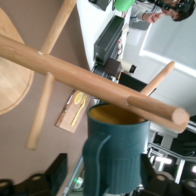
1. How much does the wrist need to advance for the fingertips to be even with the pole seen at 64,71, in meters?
about 0.009 meters
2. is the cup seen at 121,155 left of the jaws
nope
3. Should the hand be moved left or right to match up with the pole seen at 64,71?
left
